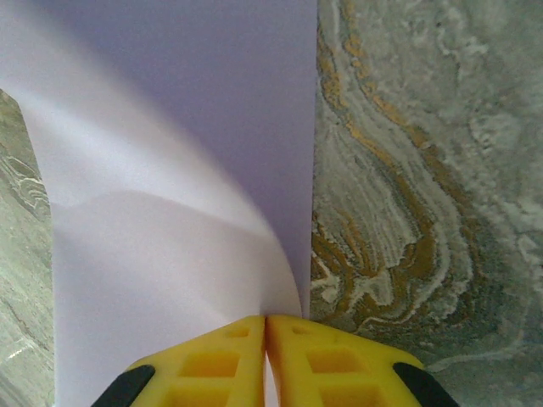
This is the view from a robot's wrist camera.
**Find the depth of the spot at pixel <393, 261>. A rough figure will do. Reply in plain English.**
Its depth is about 69 mm.

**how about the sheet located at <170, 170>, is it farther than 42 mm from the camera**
Yes.

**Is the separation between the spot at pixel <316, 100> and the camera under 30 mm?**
No.

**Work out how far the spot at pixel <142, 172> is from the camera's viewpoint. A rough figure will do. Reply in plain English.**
92 mm from the camera.

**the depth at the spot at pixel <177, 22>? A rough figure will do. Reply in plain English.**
Around 70 mm.

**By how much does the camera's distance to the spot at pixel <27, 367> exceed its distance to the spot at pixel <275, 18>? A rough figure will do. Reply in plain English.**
Close to 138 mm.

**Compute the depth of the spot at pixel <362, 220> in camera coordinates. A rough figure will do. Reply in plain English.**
Around 69 mm.

